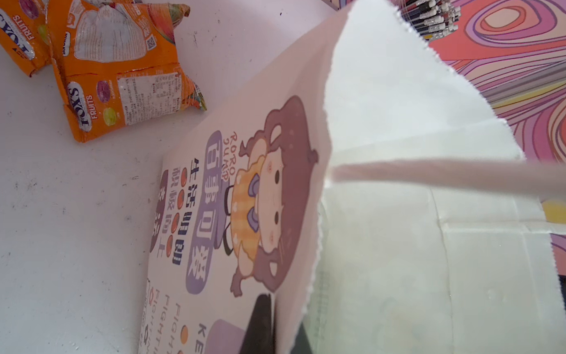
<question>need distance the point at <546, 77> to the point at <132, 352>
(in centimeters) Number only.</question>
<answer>104</answer>
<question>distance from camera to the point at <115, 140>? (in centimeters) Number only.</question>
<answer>28</answer>
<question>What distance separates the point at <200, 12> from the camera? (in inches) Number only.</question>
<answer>14</answer>
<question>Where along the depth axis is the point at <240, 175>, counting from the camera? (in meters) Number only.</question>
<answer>0.14</answer>
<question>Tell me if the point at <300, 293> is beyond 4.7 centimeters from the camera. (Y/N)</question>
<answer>Y.</answer>
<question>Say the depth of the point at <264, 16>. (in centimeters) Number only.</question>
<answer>42</answer>
